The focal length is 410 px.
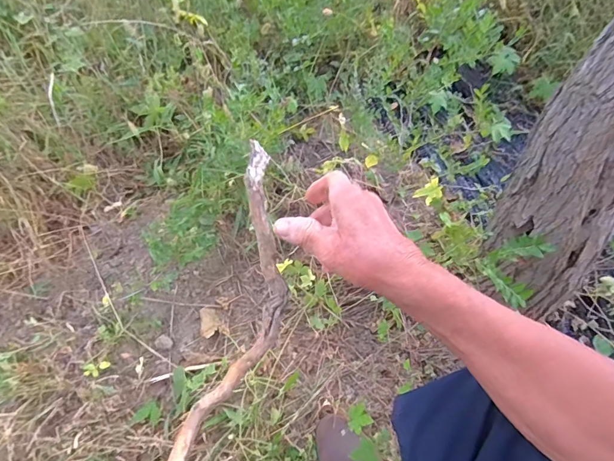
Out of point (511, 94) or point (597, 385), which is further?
point (511, 94)

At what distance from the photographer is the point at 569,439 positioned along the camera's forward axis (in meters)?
0.298

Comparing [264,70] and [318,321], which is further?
[264,70]

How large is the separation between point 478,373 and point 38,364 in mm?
816

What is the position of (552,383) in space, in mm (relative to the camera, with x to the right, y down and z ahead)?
(187, 117, 304)

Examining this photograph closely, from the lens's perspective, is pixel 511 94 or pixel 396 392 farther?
pixel 511 94

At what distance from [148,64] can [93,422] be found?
2.976 ft

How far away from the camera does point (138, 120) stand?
1150mm

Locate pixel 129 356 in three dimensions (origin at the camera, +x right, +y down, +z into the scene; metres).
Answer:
(-0.369, 0.264, 0.850)

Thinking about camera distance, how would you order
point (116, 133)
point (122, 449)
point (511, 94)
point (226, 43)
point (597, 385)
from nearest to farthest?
point (597, 385)
point (122, 449)
point (116, 133)
point (226, 43)
point (511, 94)

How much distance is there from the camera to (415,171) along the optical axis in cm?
123.1

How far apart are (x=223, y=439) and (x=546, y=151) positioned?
0.753 metres

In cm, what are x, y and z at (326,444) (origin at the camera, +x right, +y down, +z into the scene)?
(3.8, 39.9, 74.4)

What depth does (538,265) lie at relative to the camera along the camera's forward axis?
0.708 m

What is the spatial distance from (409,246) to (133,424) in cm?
67.4

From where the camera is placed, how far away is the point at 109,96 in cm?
111.6

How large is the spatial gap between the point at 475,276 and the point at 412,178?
0.440 metres

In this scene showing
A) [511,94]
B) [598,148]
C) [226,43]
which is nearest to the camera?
[598,148]

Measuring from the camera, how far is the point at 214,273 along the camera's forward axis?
1.006 m

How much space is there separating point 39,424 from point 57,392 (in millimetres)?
61

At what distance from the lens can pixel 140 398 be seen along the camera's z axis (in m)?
0.810

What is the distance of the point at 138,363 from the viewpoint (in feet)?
2.764

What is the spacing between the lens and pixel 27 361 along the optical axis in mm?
783
